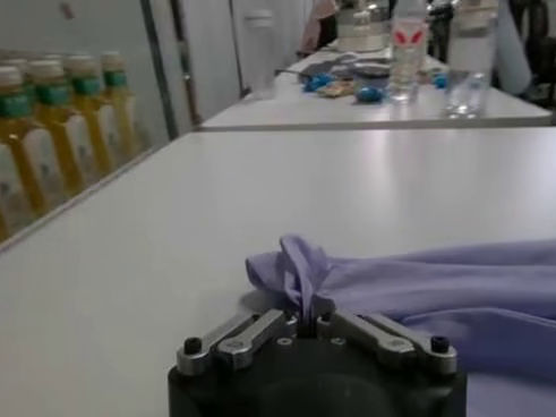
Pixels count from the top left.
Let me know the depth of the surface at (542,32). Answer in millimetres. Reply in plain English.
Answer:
The camera is separated from the surface at (542,32) by 3207 millimetres.
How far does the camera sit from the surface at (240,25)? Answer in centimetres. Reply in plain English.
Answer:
The surface at (240,25) has a depth from the camera of 302 centimetres.
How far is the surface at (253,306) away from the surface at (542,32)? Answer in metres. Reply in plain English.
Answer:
The actual distance between the surface at (253,306) and the surface at (542,32) is close to 4.07 metres.
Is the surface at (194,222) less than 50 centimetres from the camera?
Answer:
Yes
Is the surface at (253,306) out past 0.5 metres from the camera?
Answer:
No
